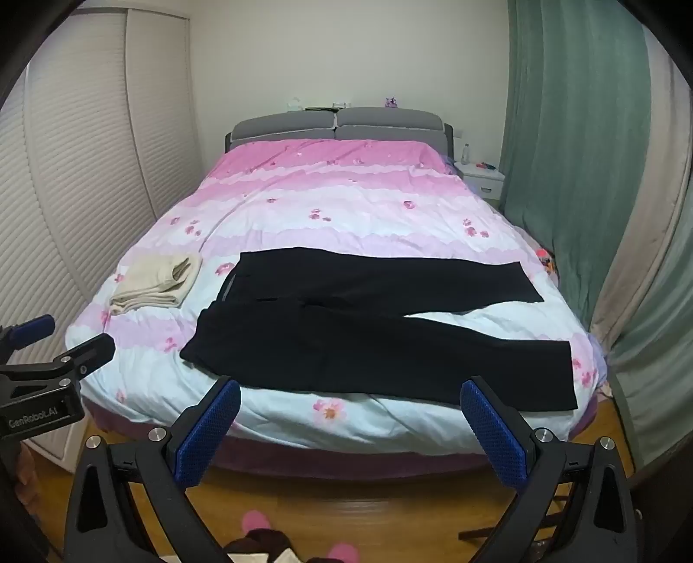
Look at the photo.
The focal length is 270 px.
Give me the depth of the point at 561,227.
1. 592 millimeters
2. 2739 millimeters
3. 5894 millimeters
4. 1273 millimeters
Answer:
4.
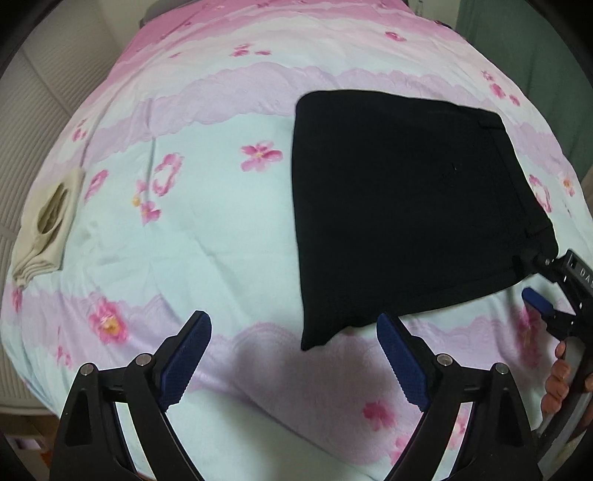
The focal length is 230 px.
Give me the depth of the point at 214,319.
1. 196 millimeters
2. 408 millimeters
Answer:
1.
